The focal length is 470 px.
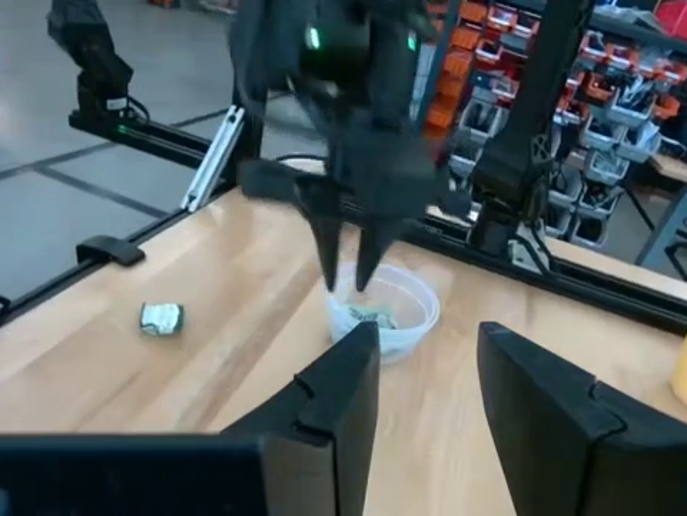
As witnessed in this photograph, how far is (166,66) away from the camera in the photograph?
3727mm

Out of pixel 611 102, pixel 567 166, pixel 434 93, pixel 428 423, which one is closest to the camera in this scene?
pixel 428 423

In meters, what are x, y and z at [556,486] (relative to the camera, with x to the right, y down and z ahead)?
(0.031, 0.034, 0.066)

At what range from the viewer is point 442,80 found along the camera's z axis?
7.396 feet

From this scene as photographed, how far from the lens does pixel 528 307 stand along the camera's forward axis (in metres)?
0.538

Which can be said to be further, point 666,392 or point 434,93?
point 434,93

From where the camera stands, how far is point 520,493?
79 millimetres

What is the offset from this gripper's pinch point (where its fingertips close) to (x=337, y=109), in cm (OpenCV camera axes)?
(-2.3, -11.8, 20.2)

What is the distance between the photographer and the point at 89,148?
271.0 centimetres

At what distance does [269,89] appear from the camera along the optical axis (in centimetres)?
28.4

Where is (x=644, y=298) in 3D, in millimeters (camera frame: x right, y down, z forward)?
(399, 54, 579)

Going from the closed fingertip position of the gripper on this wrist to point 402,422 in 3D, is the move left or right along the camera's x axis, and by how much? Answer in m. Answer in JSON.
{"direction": "right", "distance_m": 0.028}

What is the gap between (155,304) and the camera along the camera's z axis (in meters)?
0.427

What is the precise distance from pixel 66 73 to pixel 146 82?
776 millimetres

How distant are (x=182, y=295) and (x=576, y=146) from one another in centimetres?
194.8

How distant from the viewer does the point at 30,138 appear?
2.670 m

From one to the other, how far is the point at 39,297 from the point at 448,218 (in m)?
0.487

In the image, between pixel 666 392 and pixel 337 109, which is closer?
pixel 337 109

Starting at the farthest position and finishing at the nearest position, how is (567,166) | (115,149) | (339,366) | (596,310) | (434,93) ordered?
(115,149) → (434,93) → (567,166) → (596,310) → (339,366)

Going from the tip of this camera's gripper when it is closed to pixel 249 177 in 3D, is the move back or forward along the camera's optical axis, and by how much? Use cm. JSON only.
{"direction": "forward", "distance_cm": 20.9}

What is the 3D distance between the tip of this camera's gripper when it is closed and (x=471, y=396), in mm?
322

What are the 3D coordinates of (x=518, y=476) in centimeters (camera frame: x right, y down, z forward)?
(3.1, 3.9, 7.9)

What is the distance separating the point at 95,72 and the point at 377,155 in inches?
20.69

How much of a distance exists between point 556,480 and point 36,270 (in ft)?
6.800

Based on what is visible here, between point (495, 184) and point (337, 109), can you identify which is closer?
point (337, 109)

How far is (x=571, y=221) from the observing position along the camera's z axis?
6.663 ft

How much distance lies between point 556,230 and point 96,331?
207.6 cm
